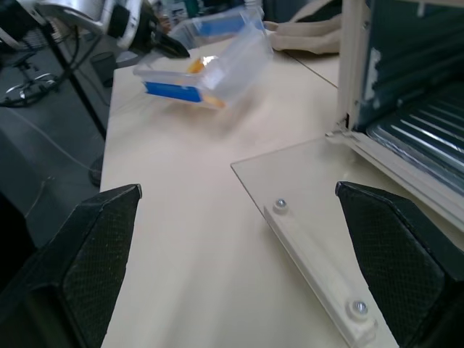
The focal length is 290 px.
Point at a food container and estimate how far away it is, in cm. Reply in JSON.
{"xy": [235, 67], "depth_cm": 38.7}
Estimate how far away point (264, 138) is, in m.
0.377
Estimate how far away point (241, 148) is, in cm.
37.2
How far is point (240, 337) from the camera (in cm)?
20.4
